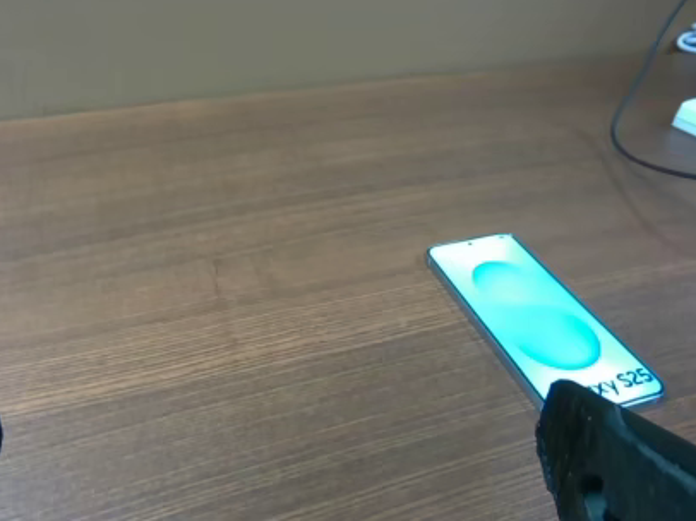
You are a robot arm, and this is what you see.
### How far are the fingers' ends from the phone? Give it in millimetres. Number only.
280

